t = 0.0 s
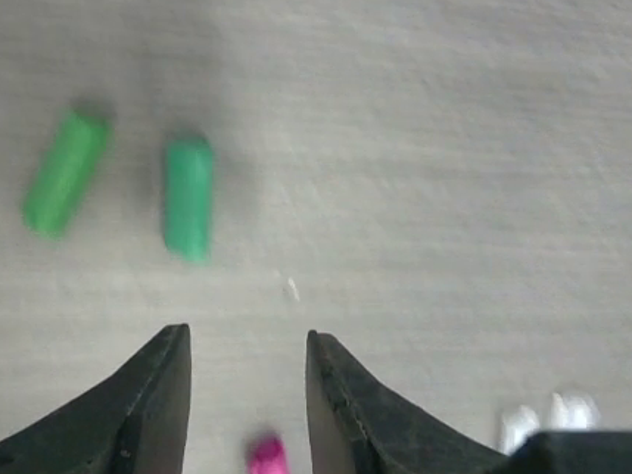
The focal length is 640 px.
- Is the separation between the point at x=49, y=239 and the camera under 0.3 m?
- Yep.
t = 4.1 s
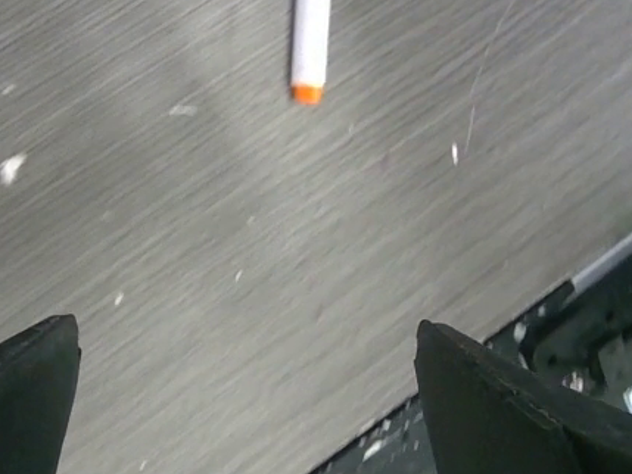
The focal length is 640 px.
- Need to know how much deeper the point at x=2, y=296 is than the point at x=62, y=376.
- 0.092 m.
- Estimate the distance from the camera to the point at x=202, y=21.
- 0.232 m.
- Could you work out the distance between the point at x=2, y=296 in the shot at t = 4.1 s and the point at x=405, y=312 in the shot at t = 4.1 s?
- 0.177 m.
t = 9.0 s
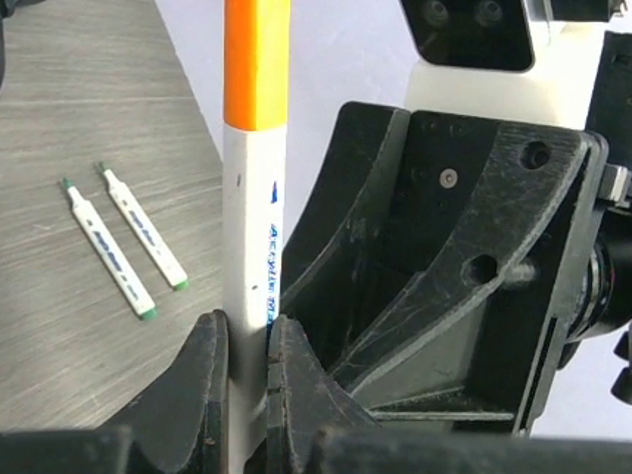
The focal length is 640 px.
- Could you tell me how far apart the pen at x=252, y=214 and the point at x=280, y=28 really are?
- 0.036 m.
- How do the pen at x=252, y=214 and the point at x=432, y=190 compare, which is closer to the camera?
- The pen at x=252, y=214.
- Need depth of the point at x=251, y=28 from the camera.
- 0.117 m.
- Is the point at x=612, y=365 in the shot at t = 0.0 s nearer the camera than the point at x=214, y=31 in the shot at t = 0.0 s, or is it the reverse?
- The point at x=214, y=31 in the shot at t = 0.0 s.
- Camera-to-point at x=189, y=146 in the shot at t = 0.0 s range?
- 0.163 m.
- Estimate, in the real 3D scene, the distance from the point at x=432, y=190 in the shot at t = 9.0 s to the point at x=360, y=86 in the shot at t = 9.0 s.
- 0.409 m.
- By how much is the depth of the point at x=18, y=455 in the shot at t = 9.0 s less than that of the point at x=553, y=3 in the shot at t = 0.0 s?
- 0.154 m.
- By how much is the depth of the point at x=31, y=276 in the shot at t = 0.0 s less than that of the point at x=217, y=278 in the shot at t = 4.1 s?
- 0.090 m.
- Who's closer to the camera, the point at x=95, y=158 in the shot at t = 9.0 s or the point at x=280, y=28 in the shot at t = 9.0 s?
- The point at x=280, y=28 in the shot at t = 9.0 s.
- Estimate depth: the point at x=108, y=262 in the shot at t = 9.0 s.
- 0.425 m.
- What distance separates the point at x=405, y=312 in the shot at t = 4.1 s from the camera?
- 0.303 m.
